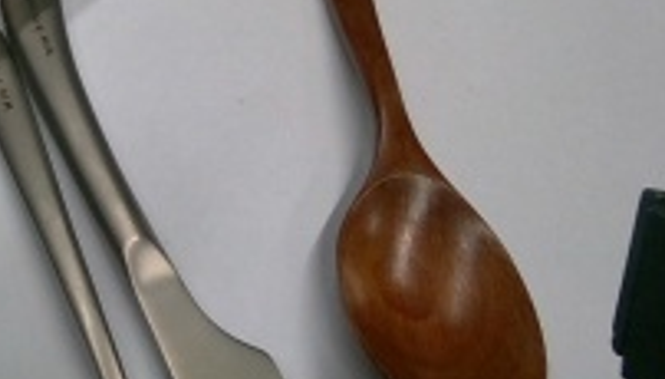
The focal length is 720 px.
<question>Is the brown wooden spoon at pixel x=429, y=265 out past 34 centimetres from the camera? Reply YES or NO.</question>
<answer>NO</answer>
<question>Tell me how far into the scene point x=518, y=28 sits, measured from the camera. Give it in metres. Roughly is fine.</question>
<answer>0.25 metres</answer>
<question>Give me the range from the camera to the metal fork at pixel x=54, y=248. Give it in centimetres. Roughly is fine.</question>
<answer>15 centimetres</answer>
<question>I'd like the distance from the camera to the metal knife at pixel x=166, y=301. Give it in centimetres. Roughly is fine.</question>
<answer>16 centimetres</answer>
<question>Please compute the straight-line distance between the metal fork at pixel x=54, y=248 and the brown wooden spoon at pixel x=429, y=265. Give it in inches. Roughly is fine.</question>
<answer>3 inches</answer>
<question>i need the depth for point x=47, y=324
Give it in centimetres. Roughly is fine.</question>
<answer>15 centimetres</answer>
